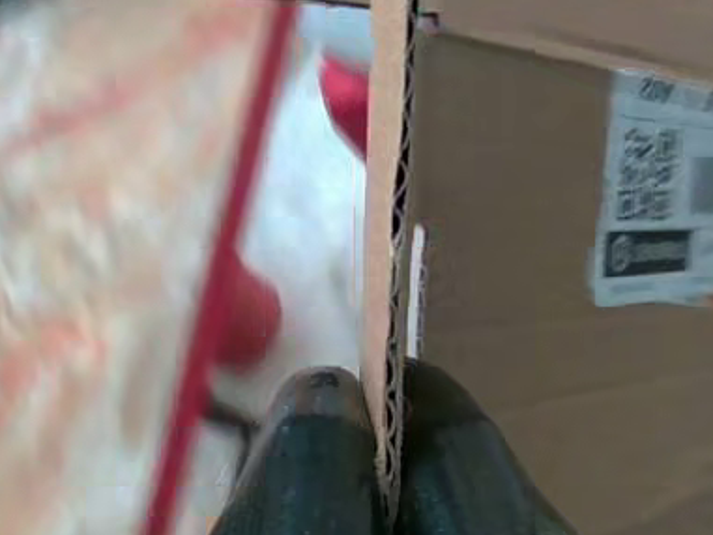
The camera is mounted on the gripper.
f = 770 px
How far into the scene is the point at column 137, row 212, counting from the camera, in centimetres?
About 40.0 centimetres.
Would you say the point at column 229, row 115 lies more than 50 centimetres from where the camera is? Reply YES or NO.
NO.
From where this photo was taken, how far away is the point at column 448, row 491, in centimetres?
About 6.4 centimetres.
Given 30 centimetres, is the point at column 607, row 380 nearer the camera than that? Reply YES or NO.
YES.
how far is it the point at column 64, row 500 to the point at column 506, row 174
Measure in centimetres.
About 28.6 centimetres.
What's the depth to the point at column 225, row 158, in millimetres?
About 371 millimetres.
